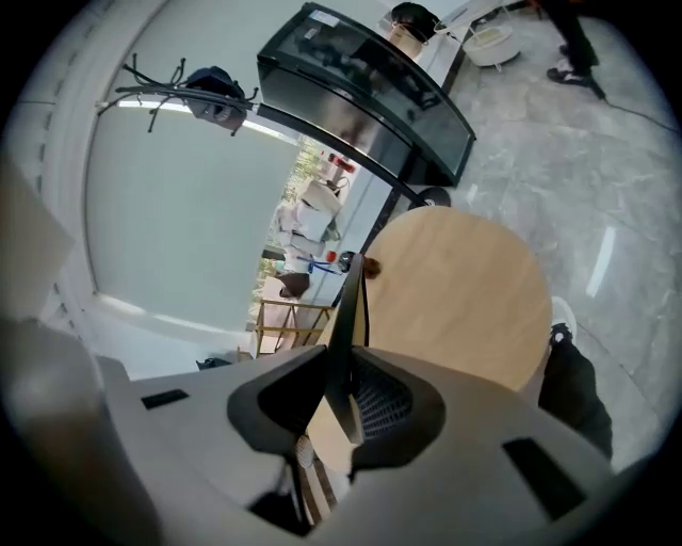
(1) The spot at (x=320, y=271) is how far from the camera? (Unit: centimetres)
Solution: The depth is 117 centimetres.
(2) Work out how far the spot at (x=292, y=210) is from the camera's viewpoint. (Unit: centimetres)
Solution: The camera is 102 centimetres from the spot at (x=292, y=210).
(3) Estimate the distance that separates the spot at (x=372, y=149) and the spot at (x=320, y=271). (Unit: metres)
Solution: My estimate is 0.84 metres.
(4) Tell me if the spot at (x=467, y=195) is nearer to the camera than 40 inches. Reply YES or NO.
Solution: YES
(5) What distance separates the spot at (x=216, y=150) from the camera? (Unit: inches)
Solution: The camera is 28 inches from the spot at (x=216, y=150).
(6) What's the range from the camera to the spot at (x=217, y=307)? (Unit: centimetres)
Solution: It's 125 centimetres away.
